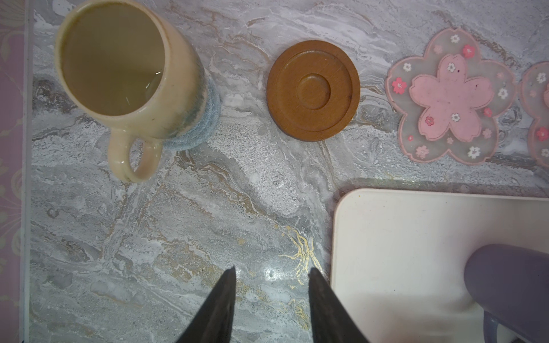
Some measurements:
From where the picture was taken, the point at (123, 229) is about 23.9 cm away.
The image puts the point at (445, 253) at a depth of 23.5 cm.
The point at (394, 240) has a depth from the camera of 23.5 cm.
The segment joining the point at (123, 229) and the point at (394, 240) has a length of 33.3 cm.
A string stretched from the point at (354, 162) to the point at (298, 287) would measure 16.1 cm.
The point at (54, 253) sits 24.0 cm from the camera.
